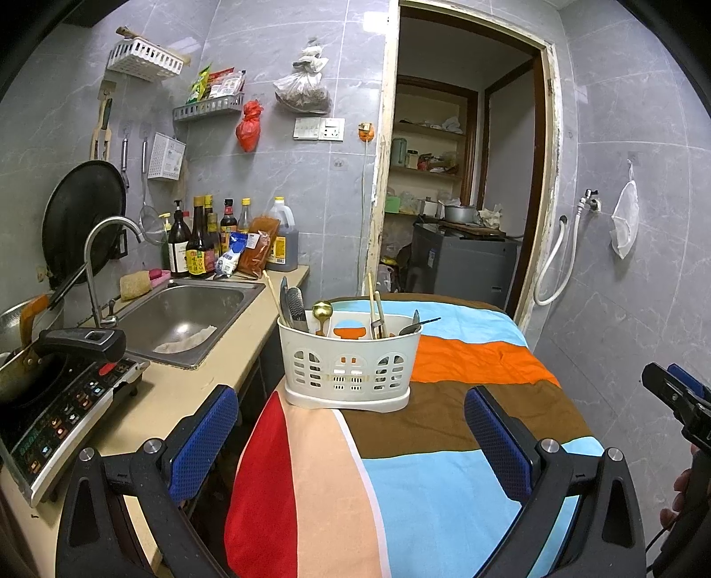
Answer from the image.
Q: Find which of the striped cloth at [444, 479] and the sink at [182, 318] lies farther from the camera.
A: sink
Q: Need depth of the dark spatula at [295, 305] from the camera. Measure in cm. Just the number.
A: 36.2
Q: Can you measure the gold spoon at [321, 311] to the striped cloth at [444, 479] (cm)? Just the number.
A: 27.4
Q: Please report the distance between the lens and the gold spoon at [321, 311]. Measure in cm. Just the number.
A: 38.2
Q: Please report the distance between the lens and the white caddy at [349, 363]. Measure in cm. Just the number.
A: 33.5
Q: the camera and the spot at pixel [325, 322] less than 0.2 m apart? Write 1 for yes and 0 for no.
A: 0
